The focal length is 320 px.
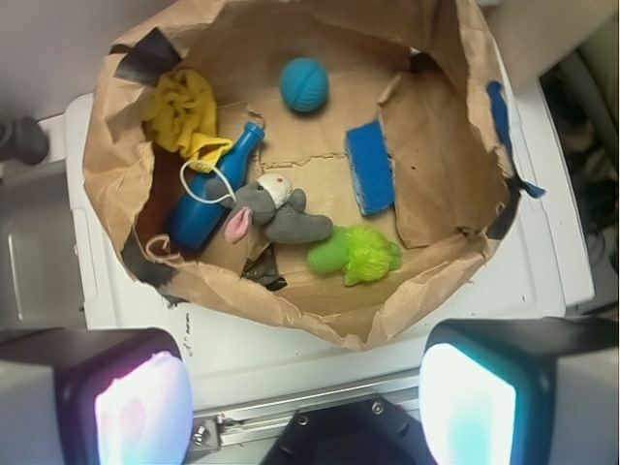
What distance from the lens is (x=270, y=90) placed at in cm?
27.1

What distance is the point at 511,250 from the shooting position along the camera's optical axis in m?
0.26

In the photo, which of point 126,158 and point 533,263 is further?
point 533,263

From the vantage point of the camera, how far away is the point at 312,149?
26.6 centimetres

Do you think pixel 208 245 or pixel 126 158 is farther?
pixel 208 245

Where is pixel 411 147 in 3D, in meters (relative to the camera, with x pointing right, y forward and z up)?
(0.098, 0.267, 0.076)

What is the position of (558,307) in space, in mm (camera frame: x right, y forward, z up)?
(226, 256, -60)

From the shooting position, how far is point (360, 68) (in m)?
0.27

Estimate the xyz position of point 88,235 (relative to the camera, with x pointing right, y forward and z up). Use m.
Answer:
(-0.176, 0.266, 0.001)

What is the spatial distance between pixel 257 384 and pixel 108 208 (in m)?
0.18

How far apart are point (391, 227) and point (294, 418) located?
0.559 ft

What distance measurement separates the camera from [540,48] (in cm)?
22.9

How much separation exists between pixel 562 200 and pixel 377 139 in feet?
0.59

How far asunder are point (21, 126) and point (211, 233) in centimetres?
19.7

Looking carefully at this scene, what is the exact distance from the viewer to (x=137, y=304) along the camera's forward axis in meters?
0.26

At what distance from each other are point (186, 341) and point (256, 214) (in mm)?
133

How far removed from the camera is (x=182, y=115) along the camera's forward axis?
0.764ft

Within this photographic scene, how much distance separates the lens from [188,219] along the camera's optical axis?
0.771 feet

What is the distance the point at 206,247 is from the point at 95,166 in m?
0.10

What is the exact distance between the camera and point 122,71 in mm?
163

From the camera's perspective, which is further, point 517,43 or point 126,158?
point 517,43
